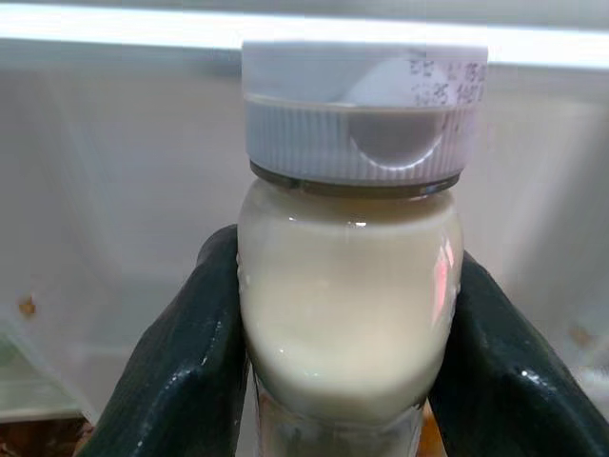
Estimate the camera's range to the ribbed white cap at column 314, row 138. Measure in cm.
5.6

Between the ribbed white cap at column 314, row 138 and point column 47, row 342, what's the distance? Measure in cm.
28.8

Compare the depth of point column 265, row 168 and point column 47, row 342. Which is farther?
point column 47, row 342

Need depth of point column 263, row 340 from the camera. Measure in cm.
6.3

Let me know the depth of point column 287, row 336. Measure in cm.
6.1

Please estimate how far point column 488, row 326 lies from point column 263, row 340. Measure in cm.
3.6

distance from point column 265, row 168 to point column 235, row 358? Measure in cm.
3.1

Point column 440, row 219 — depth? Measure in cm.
6.2

